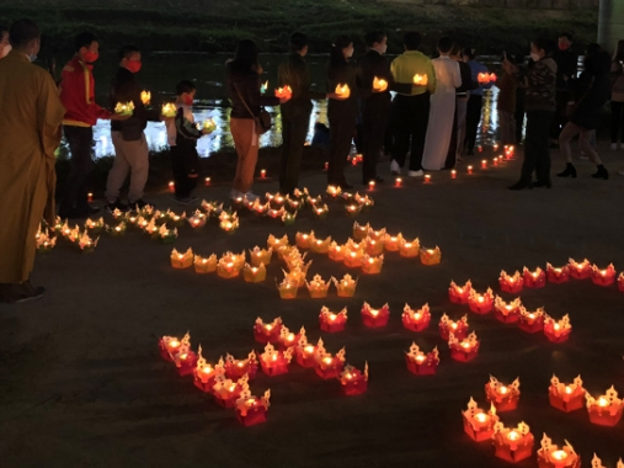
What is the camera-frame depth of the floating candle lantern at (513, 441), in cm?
401.6
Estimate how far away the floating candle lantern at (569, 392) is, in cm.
451.2
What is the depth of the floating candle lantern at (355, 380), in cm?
467.2
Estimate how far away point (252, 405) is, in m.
4.30
